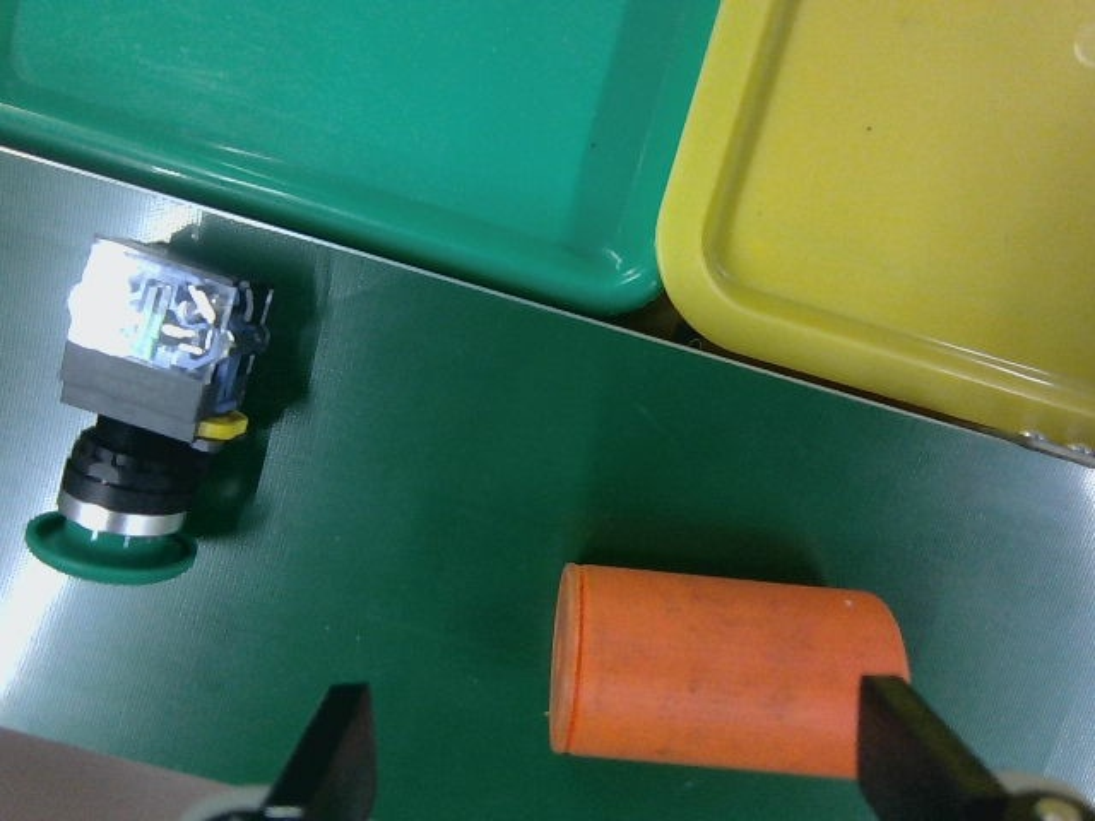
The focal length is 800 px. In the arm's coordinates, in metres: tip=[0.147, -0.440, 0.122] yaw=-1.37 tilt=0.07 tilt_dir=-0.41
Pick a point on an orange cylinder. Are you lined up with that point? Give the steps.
Orange cylinder: at (728, 683)
Where the gripper would land: (600, 664)
Error right in the picture ≈ 0.029 m
Error up in the picture ≈ -0.005 m
Picture right, in the arm's axes = (cos(yaw), sin(yaw)) = (cos(-1.37), sin(-1.37)) = (0.199, -0.980)
Picture up, in the arm's axes = (-sin(yaw), cos(yaw)) = (0.980, 0.199)
Move = error right × picture right + error up × picture up = 0.029 × (0.199, -0.980) + (-0.005) × (0.980, 0.199) = (0.001, -0.029) m
Goal = tip + move = (0.147, -0.440) + (0.001, -0.029) = (0.148, -0.469) m
Distance to move = √(0.001² + (-0.029)²) = 0.029 m
Lined up (within 0.02 m)? 0.029 ≥ 0.02, so no
